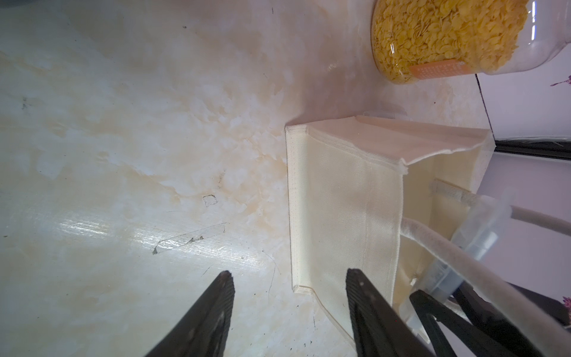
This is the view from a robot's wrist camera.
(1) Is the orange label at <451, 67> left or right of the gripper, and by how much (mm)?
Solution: 197 to the right
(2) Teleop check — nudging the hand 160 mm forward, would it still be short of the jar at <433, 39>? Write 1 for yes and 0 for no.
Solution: 1
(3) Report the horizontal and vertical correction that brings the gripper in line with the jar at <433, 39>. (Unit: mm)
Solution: 166 to the right, 112 up
